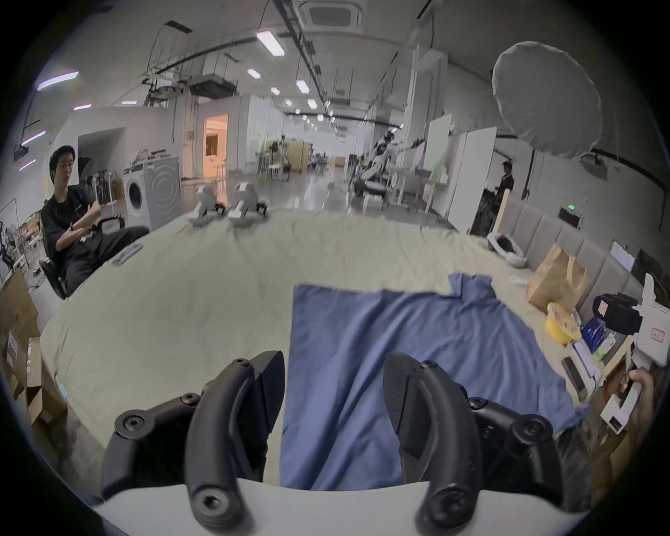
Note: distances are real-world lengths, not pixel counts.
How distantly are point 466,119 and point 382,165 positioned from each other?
422.2cm

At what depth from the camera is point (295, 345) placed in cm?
32.1

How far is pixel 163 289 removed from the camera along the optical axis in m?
0.379

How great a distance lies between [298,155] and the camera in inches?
231.21

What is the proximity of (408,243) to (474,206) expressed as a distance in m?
2.493

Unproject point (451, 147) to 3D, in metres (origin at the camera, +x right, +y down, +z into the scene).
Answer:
(2.343, -2.449, 3.053)

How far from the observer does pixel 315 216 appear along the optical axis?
0.949 metres

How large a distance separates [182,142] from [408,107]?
23.649 ft

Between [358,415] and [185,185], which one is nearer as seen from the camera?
[358,415]

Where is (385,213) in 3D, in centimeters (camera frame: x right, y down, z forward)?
(87.6, -95.9, 326.3)

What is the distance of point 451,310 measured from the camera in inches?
17.73

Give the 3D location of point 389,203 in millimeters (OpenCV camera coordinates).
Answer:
(1115, -1320, 3789)

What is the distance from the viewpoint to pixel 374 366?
1.000ft

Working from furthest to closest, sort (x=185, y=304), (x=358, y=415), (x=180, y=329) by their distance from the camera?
(x=185, y=304) → (x=180, y=329) → (x=358, y=415)

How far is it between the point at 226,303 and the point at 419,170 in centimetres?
403.1

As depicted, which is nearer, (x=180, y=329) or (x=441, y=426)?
(x=441, y=426)

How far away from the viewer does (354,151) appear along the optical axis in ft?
19.960

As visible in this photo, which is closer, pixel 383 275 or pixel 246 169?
pixel 383 275

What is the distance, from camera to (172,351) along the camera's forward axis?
0.256 m

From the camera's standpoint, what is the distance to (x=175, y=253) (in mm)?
524

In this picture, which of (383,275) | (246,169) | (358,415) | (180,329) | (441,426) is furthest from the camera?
(246,169)

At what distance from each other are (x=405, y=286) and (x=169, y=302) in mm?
602

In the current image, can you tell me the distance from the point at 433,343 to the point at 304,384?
0.267 meters
